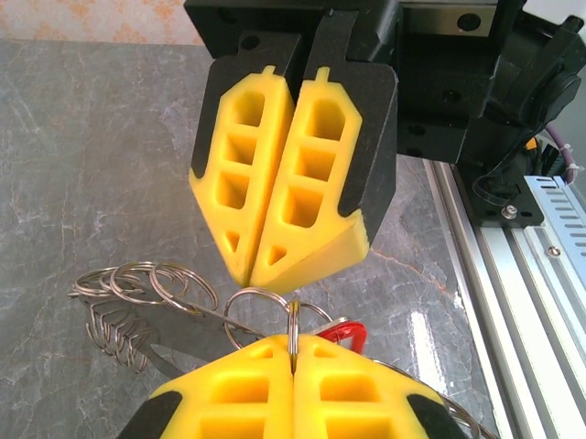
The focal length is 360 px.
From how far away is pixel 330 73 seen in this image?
0.318 ft

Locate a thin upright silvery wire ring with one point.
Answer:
(293, 322)

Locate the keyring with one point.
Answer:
[113, 274]

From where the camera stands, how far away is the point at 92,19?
61.0cm

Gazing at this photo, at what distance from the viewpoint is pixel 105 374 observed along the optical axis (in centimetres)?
25.9

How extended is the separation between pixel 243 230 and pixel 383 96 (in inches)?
2.05

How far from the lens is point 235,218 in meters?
0.105

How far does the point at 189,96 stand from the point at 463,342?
0.424 meters

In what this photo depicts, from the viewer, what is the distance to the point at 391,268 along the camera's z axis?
0.319 m

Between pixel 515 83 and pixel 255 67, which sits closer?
pixel 255 67

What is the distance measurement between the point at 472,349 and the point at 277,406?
0.268m

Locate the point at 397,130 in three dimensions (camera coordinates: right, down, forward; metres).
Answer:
(0.042, -0.034, 0.138)

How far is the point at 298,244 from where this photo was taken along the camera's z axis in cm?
9.8

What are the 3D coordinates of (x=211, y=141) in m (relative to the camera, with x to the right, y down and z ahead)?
(-0.023, -0.024, 0.109)

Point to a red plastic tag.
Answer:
(352, 334)

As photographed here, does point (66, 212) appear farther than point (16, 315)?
Yes

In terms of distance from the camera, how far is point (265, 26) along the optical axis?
0.114 m

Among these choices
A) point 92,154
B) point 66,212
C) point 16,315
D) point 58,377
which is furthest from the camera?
point 92,154

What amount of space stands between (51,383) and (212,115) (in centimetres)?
25.4

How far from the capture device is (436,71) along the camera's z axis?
113 millimetres
